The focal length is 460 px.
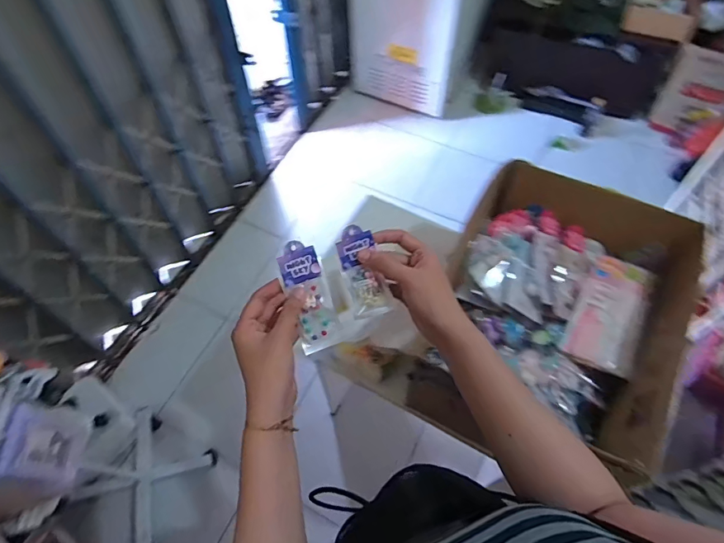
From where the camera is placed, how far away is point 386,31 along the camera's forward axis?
1.94 m

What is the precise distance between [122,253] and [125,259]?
0.02 meters

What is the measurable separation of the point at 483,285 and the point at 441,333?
1.022 ft

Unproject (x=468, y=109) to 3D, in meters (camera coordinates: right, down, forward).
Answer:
(0.530, -0.806, 2.294)

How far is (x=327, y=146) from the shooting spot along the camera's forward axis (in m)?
2.06

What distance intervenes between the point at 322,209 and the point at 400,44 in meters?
0.77

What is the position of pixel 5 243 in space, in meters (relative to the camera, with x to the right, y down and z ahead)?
(-0.833, -0.066, 1.079)

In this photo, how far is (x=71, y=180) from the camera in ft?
3.83

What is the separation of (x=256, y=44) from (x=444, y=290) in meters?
2.08

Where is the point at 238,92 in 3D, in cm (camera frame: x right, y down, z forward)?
(-43.8, -63.2, 163.2)

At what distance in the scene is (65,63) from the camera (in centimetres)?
106.2

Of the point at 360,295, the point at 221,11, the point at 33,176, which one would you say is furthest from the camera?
the point at 221,11

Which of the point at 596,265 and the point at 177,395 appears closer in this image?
the point at 596,265

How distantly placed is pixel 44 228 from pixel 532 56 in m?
2.01

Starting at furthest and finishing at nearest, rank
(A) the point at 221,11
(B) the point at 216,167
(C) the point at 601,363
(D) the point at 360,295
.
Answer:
(B) the point at 216,167 > (A) the point at 221,11 > (C) the point at 601,363 > (D) the point at 360,295

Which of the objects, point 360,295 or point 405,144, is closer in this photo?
point 360,295

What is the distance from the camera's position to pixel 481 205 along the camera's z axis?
80.1 centimetres

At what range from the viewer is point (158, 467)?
1.35m

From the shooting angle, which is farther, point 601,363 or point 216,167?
point 216,167

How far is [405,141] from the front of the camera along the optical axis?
2.04 m

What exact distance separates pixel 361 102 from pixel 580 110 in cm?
103.9

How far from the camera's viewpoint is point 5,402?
0.76 metres

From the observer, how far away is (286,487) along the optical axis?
1.392ft
